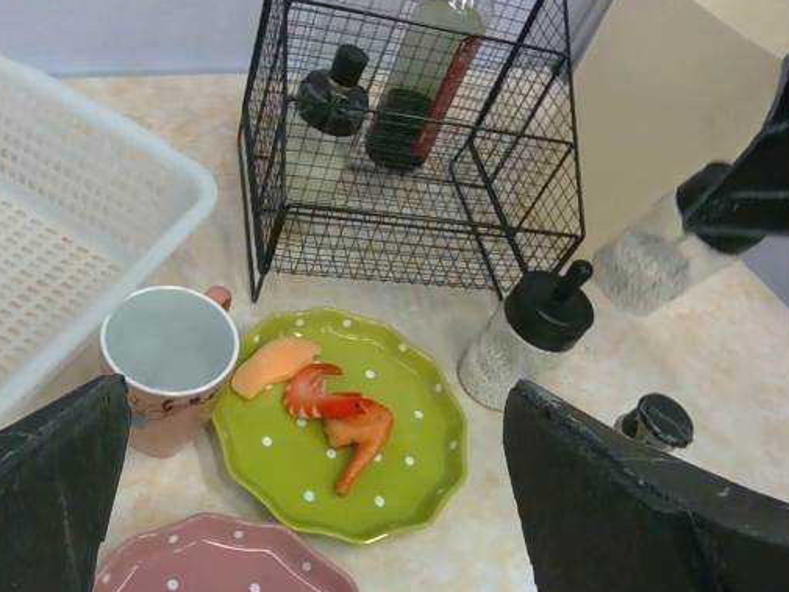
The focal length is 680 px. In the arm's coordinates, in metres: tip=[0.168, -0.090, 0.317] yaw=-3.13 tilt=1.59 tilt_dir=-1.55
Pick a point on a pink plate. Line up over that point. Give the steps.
Pink plate: at (217, 570)
Going straight down, the gripper lands: below the image
Offset right in the image ≈ 0.014 m
Offset up in the image ≈ 0.070 m
Image right, in the arm's axes = (cos(yaw), sin(yaw)) = (cos(-3.13), sin(-3.13)) = (-1.000, -0.012)
Image up, in the arm's axes = (-sin(yaw), cos(yaw)) = (0.012, -1.000)
Move = offset right × image right + offset up × image up = 0.014 × (-1.000, -0.012) + 0.070 × (0.012, -1.000) = (-0.013, -0.070) m
Target = tip + move = (0.168, -0.090) + (-0.013, -0.070) = (0.155, -0.160) m
Distance to move = √((-0.013)² + (-0.070)²) = 0.071 m
Lined up before moving (within 0.02 m)? 0.071 ≥ 0.02, so no
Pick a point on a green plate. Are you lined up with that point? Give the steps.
Green plate: at (282, 461)
Going straight down, the gripper lands: below the image
Offset right in the image ≈ 0.051 m
Offset up in the image ≈ 0.150 m
Image right, in the arm's axes = (cos(yaw), sin(yaw)) = (cos(-3.13), sin(-3.13)) = (-1.000, -0.012)
Image up, in the arm's axes = (-sin(yaw), cos(yaw)) = (0.012, -1.000)
Move = offset right × image right + offset up × image up = 0.051 × (-1.000, -0.012) + 0.150 × (0.012, -1.000) = (-0.049, -0.151) m
Target = tip + move = (0.168, -0.090) + (-0.049, -0.151) = (0.119, -0.241) m
Distance to move = √((-0.049)² + (-0.151)²) = 0.159 m
Lined up (within 0.02 m)? 0.159 ≥ 0.02, so no
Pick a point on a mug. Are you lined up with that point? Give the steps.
Mug: at (167, 333)
Going straight down, the gripper lands: below the image
Offset right in the image ≈ -0.040 m
Offset up in the image ≈ 0.198 m
Image right, in the arm's axes = (cos(yaw), sin(yaw)) = (cos(-3.13), sin(-3.13)) = (-1.000, -0.012)
Image up, in the arm's axes = (-sin(yaw), cos(yaw)) = (0.012, -1.000)
Move = offset right × image right + offset up × image up = -0.040 × (-1.000, -0.012) + 0.198 × (0.012, -1.000) = (0.042, -0.198) m
Target = tip + move = (0.168, -0.090) + (0.042, -0.198) = (0.210, -0.288) m
Distance to move = √(0.042² + (-0.198)²) = 0.202 m
Lined up (within 0.02 m)? 0.202 ≥ 0.02, so no
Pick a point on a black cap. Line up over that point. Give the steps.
Black cap: at (549, 308)
Going straight down, the gripper lands: below the image
Offset right in the image ≈ 0.226 m
Offset up in the image ≈ 0.243 m
Image right, in the arm's axes = (cos(yaw), sin(yaw)) = (cos(-3.13), sin(-3.13)) = (-1.000, -0.012)
Image up, in the arm's axes = (-sin(yaw), cos(yaw)) = (0.012, -1.000)
Move = offset right × image right + offset up × image up = 0.226 × (-1.000, -0.012) + 0.243 × (0.012, -1.000) = (-0.223, -0.246) m
Target = tip + move = (0.168, -0.090) + (-0.223, -0.246) = (-0.055, -0.336) m
Distance to move = √((-0.223)² + (-0.246)²) = 0.332 m
Lined up before moving (within 0.02 m)? 0.332 ≥ 0.02, so no
